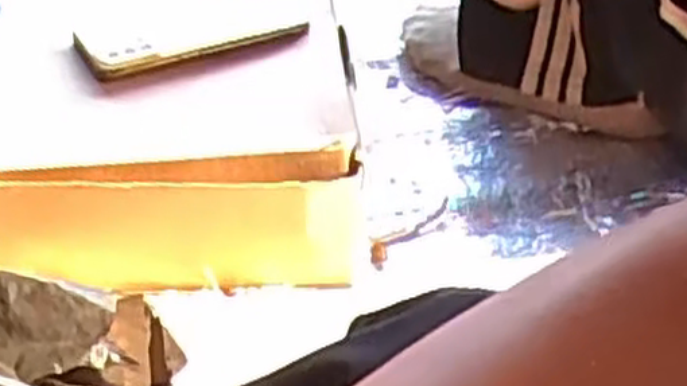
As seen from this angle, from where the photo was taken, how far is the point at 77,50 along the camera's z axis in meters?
0.723

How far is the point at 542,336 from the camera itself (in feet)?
0.976

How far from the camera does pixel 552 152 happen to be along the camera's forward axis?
0.830 m

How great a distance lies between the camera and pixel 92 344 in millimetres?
551

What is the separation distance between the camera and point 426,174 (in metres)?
0.800

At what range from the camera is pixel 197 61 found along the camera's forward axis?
0.715 meters

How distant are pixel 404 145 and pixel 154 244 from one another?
25.7 centimetres

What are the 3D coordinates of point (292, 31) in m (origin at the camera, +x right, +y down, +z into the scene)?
(-0.036, -0.114, 0.746)

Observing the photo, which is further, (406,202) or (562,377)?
(406,202)

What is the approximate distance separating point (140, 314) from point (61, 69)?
208 mm

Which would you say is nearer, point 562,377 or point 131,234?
point 562,377

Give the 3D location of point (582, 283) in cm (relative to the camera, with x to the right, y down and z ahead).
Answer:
(6.9, 2.7, 31.4)

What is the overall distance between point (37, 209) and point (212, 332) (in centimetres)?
14.9

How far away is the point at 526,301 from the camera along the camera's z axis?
1.029 ft

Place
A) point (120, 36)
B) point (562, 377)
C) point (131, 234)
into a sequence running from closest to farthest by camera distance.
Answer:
1. point (562, 377)
2. point (131, 234)
3. point (120, 36)

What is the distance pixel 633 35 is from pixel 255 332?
0.351 m

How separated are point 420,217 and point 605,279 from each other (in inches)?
17.64

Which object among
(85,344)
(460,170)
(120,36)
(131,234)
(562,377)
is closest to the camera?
(562,377)

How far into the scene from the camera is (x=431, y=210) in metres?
0.768

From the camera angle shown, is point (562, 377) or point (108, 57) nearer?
point (562, 377)

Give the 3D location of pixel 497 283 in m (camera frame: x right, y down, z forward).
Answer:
(0.104, 0.062, 0.724)

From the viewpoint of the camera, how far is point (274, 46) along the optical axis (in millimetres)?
734

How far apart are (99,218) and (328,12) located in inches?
9.75
